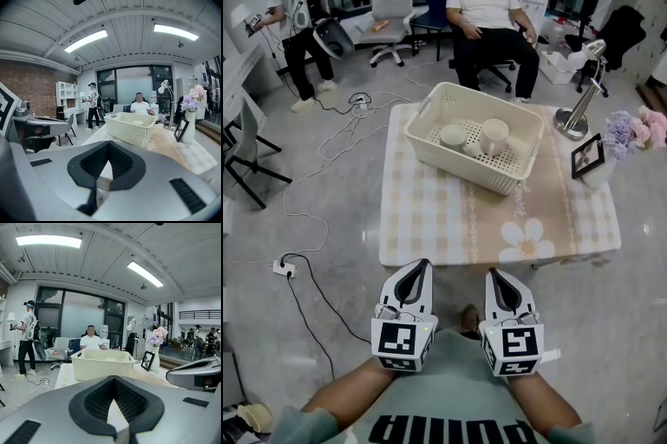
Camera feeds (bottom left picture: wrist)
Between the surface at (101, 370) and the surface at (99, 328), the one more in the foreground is the surface at (101, 370).
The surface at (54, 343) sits 2.40 m from the camera.
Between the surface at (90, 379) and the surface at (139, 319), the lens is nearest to the surface at (90, 379).
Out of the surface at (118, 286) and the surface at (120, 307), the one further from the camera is the surface at (120, 307).
